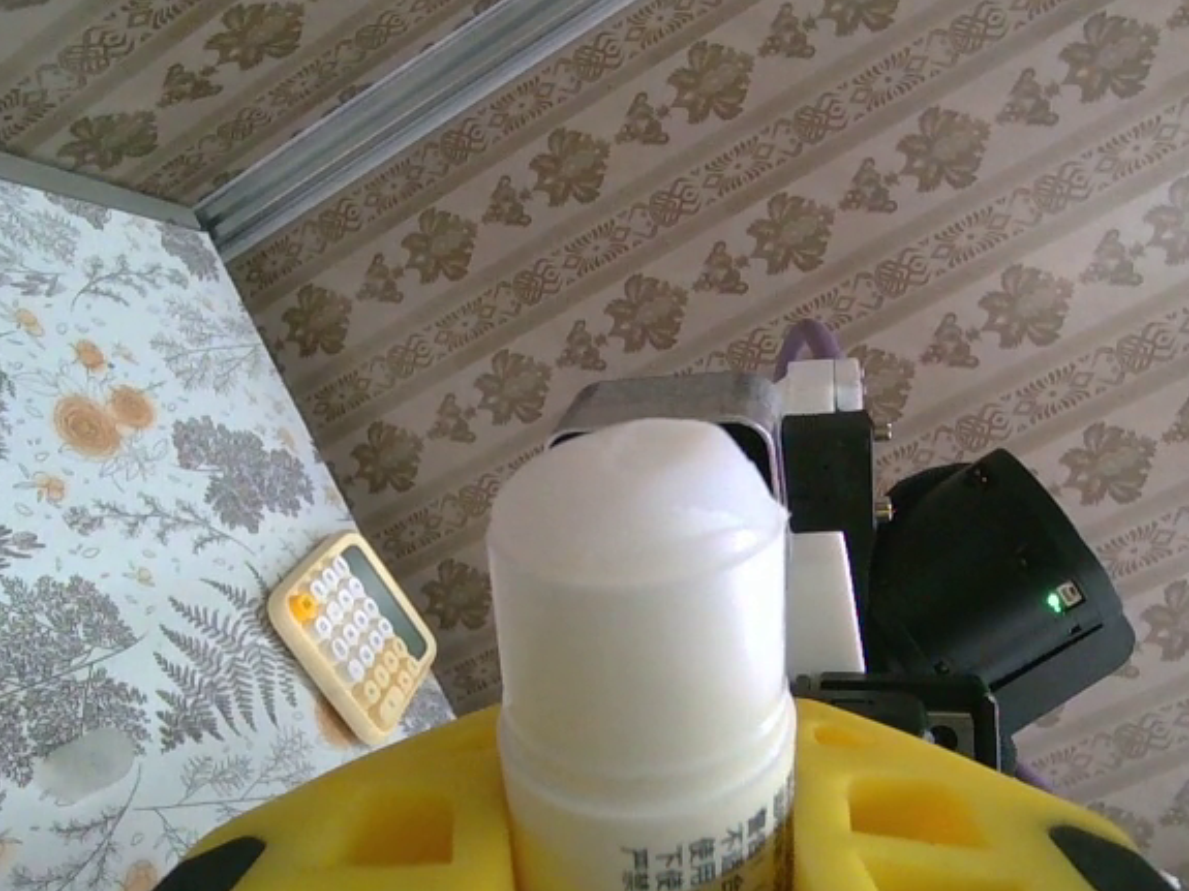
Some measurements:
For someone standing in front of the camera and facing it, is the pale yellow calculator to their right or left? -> right
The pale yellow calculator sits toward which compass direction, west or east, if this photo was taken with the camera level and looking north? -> west
